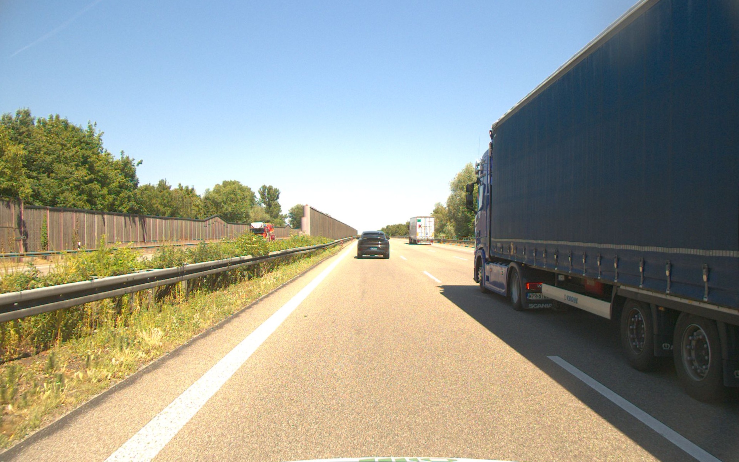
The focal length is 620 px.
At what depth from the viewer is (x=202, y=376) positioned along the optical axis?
21.8 ft

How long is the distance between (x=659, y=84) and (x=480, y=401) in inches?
150

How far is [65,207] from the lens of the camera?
48.9 metres

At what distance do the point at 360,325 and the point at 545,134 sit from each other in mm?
4534

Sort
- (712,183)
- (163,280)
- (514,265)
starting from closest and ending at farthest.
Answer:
(712,183), (163,280), (514,265)

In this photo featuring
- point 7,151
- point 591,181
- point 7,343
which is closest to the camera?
point 7,343

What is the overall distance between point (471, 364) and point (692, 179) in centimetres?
309

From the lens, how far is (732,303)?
5.38 metres

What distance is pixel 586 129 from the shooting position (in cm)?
887

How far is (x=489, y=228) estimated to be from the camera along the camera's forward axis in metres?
15.8

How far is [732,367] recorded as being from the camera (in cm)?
555

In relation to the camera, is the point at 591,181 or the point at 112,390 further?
the point at 591,181

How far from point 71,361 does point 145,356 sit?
79 cm

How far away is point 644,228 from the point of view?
7032 millimetres

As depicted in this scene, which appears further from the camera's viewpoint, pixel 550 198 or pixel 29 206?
pixel 29 206

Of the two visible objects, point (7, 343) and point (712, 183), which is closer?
point (712, 183)

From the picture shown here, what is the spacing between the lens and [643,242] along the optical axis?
23.1 ft

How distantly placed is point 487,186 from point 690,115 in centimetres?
1028

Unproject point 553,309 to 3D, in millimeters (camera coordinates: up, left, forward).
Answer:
(-1387, -3157, 11026)

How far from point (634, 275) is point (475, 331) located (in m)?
3.23

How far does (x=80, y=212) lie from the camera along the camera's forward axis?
167 ft

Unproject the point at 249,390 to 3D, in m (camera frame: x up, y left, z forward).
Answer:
(-1.51, 1.22, 6.03)

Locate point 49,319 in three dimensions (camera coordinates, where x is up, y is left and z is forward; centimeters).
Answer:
(-113, 417, 795)
